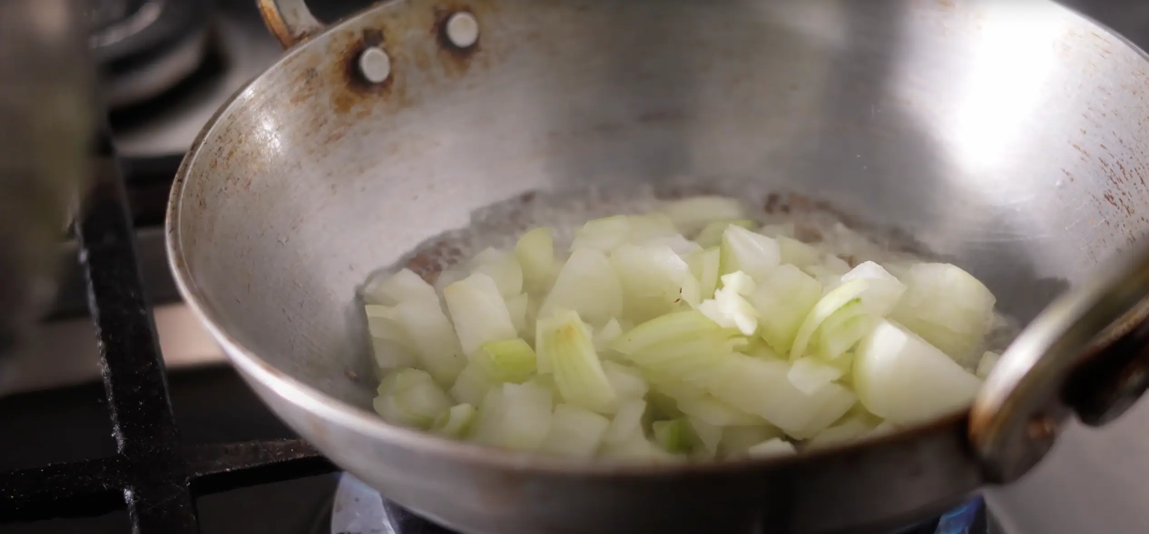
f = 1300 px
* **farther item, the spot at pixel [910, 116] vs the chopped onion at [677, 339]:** spot at pixel [910, 116]
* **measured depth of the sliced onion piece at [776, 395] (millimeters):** 298
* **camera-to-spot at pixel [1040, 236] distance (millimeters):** 357
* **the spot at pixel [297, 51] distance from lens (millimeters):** 341
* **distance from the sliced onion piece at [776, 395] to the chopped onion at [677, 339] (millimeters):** 26
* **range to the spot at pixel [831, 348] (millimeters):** 303
